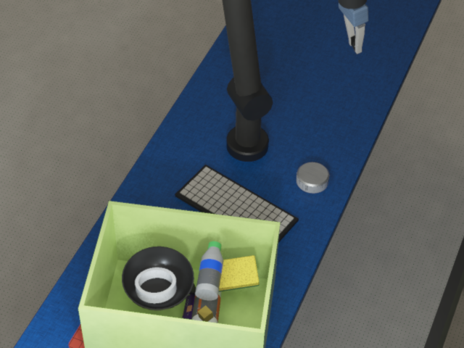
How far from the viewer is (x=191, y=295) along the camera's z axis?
8.023ft

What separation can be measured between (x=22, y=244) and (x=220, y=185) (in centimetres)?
113.9

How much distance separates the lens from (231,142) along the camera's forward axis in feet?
9.193

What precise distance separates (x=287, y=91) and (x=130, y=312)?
0.999 meters

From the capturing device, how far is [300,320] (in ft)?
11.238

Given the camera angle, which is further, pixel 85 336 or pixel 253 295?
pixel 253 295

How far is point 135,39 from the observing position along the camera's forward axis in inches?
169.24

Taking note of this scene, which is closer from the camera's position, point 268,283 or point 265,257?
point 268,283

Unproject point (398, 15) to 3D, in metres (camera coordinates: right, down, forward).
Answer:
(0.511, -0.487, 3.208)

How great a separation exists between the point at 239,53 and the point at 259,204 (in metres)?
0.412

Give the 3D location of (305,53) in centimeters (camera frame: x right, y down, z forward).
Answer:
(21.8, -35.7, 308.9)

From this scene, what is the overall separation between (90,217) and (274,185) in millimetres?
1123

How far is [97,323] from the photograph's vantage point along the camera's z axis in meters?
2.264

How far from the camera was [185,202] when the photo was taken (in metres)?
2.703

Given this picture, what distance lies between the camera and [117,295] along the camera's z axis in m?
2.512

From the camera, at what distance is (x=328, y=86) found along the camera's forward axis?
299.9cm

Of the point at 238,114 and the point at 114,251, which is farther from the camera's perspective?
the point at 238,114
